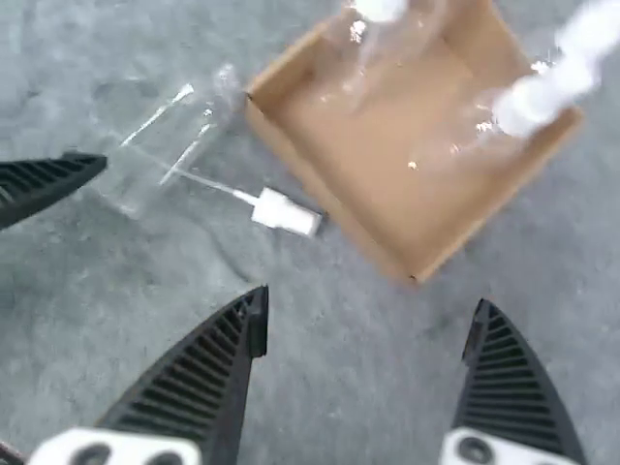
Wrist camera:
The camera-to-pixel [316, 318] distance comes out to 12.4 inches.
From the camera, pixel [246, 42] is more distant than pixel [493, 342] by 8.9 inches.
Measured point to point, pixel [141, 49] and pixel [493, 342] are 12.5 inches apart.
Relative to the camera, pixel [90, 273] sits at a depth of 11.4 inches.
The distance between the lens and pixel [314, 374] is 12.3 inches.
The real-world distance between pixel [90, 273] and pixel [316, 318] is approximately 6.1 inches.
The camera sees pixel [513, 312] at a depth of 13.7 inches.
